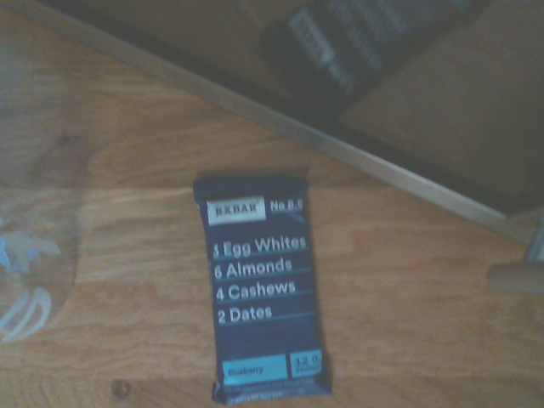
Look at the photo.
(1) Measure how far the spot at pixel (196, 167) and the dark blue snack bar at (263, 293) are from each other. Use m. Digits only.
Solution: 0.079
(2) Is the dark blue snack bar at (263, 293) more than 0.2 m from where the picture was taken?
Solution: Yes
(3) What's the camera depth reading for the spot at pixel (135, 93) in m? Digits only.
Solution: 0.294
(4) Need depth of the spot at pixel (152, 259) from the camera. Use m. Digits only.
Solution: 0.282
(5) What's the depth of the spot at pixel (196, 167) in this frame in m? Digits only.
Solution: 0.289
(6) Estimate depth: the spot at pixel (135, 249). Use m. Digits only.
Solution: 0.283
(7) Need depth of the spot at pixel (70, 204) from the camera. Use m. Digits only.
Solution: 0.287
